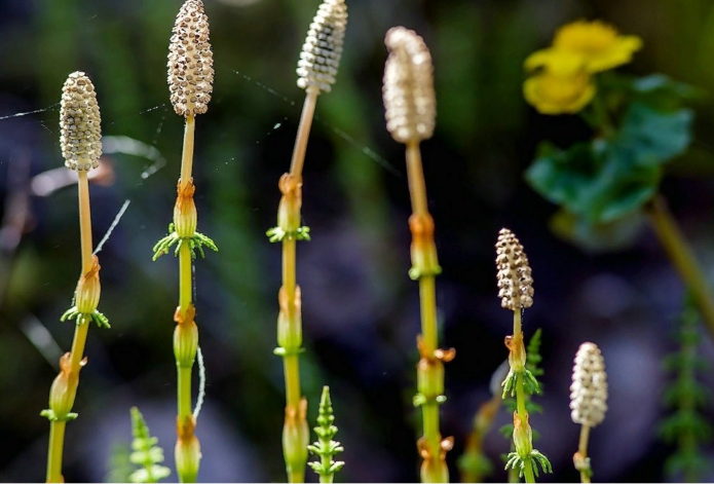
the slender upright stalk at column 303, row 132 end-to-end length (centimetres) ... 2
the horsetail cone at column 409, row 87 span across (centimetres) ... 1
line length the horsetail cone at column 409, row 87 to the slender upright stalk at column 303, row 132 (centimetres) ... 4
